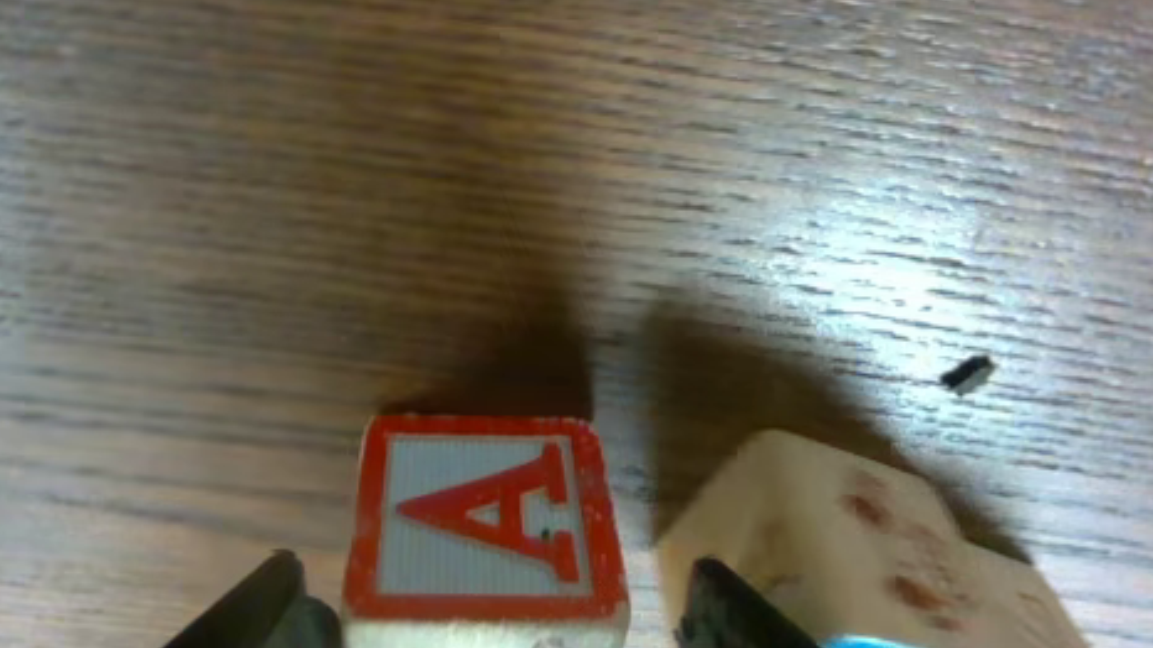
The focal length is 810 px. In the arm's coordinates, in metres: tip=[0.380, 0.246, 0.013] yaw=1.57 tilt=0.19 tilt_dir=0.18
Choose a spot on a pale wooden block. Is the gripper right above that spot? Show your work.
Pale wooden block: pixel (486, 612)
Where the gripper would land: (491, 599)
Offset right in the picture ≈ -0.001 m
Offset up in the picture ≈ 0.011 m
Picture right, in the arm's axes = (cos(yaw), sin(yaw)) = (cos(1.57), sin(1.57)) = (0.001, 1.000)
Picture up, in the arm's axes = (-sin(yaw), cos(yaw)) = (-1.000, 0.001)
Move = offset right * picture right + offset up * picture up = -0.001 * (0.001, 1.000) + 0.011 * (-1.000, 0.001) = (-0.011, -0.001) m
Target = tip + move = (0.380, 0.246) + (-0.011, -0.001) = (0.369, 0.245) m
Length of the move = sqrt((-0.011)^2 + (-0.001)^2) = 0.011 m
Lined up (within 0.02 m)? 0.011 < 0.02, so yes
